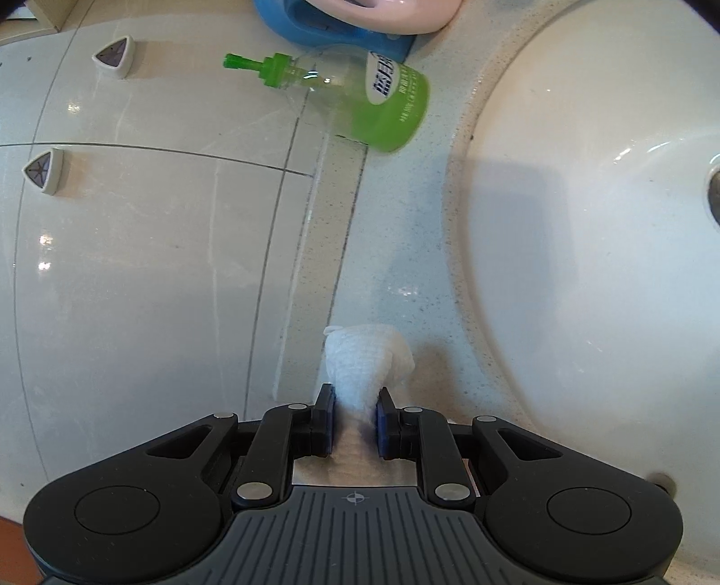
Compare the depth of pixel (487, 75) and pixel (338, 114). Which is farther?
Pixel (338, 114).

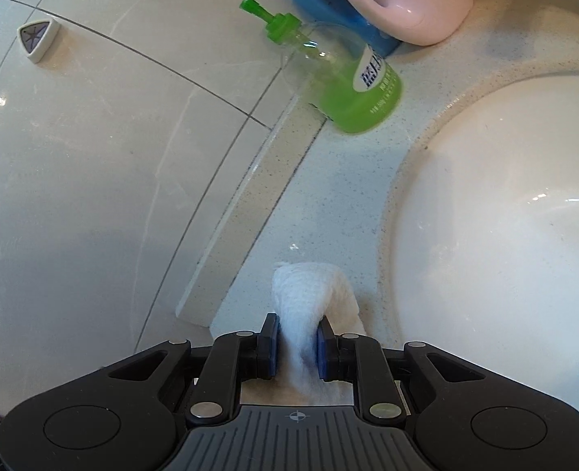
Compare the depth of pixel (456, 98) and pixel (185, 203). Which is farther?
Pixel (185, 203).

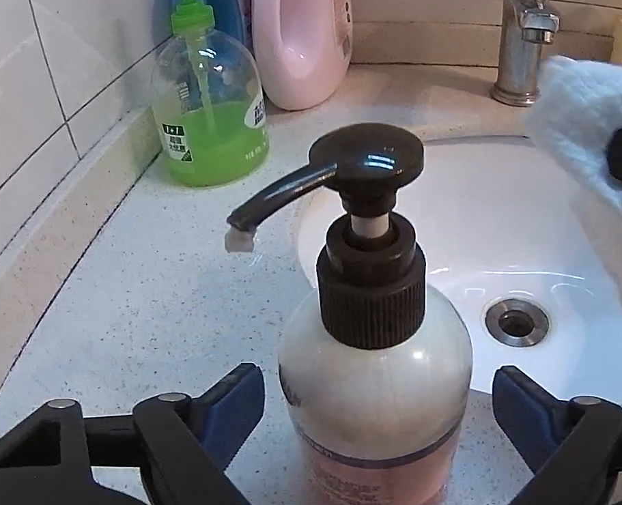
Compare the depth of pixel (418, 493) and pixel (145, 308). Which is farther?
Pixel (145, 308).

